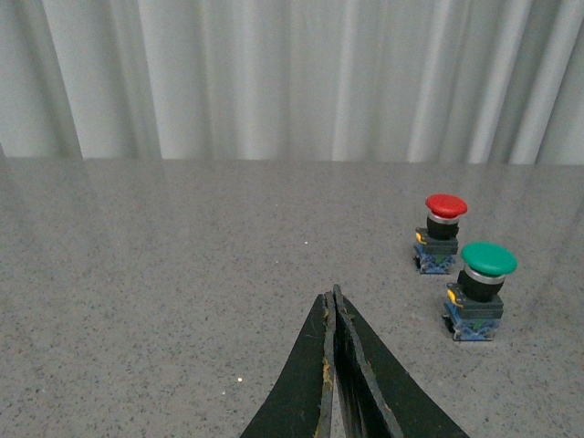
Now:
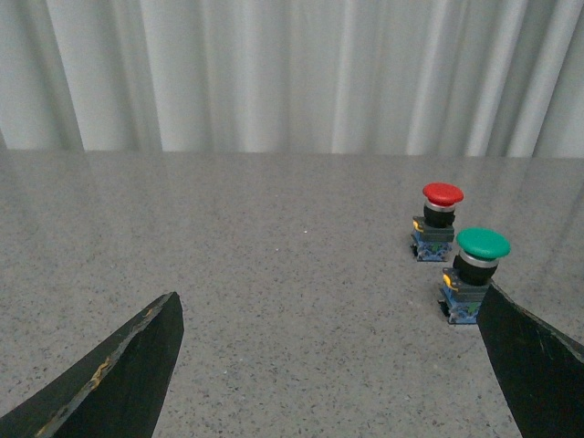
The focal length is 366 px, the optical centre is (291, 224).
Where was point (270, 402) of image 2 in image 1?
hidden
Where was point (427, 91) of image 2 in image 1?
[428, 98]
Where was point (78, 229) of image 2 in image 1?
[75, 240]
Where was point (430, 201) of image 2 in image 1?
[433, 213]
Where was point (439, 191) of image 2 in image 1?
[442, 203]
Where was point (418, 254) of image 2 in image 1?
[421, 266]
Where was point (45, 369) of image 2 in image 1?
[37, 390]
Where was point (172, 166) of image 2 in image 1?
[170, 174]
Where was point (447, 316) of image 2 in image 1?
[452, 332]
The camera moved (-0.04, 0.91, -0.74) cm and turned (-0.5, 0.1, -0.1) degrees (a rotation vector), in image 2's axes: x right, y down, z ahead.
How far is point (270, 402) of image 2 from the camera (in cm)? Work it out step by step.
In image 1: hidden, so can't triangulate
Depth by eye ≈ 23.9 cm
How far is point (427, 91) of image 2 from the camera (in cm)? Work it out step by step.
In image 1: (428, 98)
Lens distortion: small
Without the rotation = (428, 98) rotated by (0.5, -0.1, 0.1) degrees = (428, 95)
Shift in y = 95 − 91 = 4 px, too small to triangulate
Depth by eye ≈ 63.0 cm
